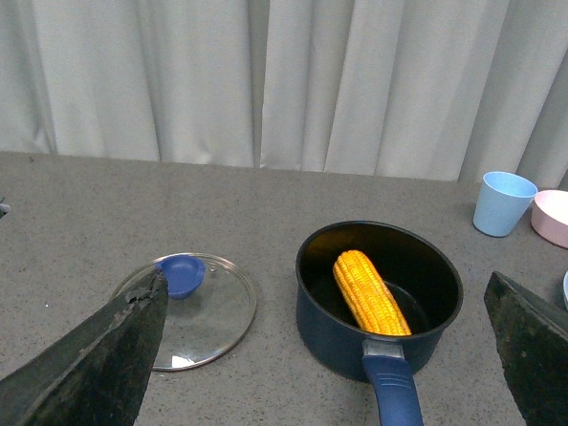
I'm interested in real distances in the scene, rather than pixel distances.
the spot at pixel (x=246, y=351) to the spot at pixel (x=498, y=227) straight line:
43.2 centimetres.
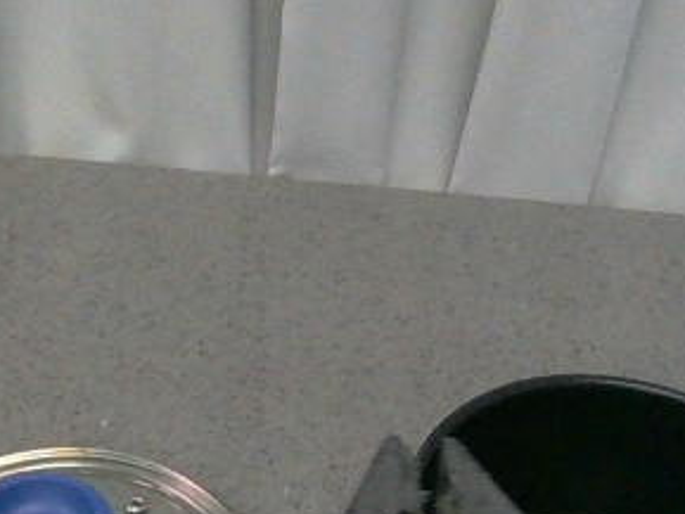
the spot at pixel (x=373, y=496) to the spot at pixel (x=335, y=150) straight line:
55.9 centimetres.
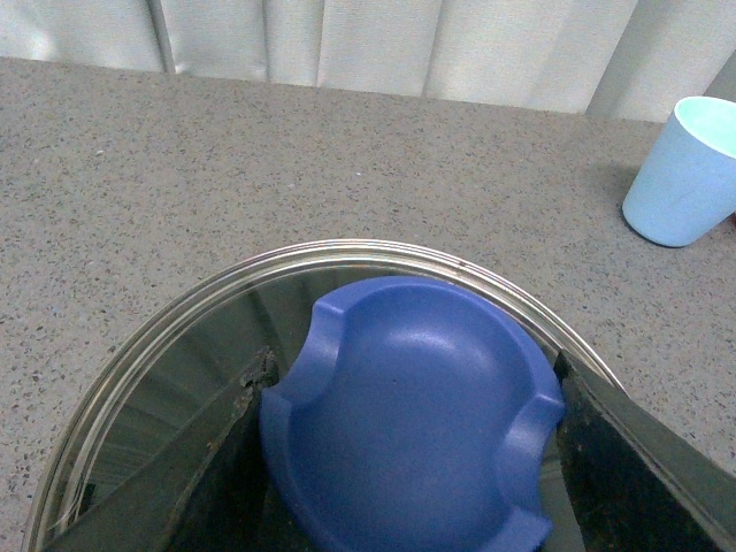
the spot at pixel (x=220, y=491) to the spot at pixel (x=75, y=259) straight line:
24.1 centimetres.
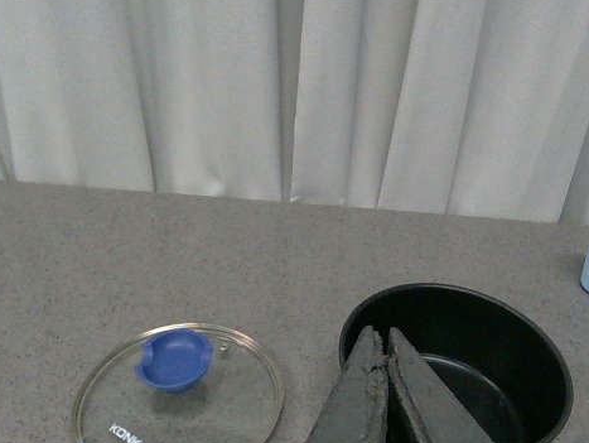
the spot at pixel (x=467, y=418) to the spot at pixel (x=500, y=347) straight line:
38.1 centimetres.
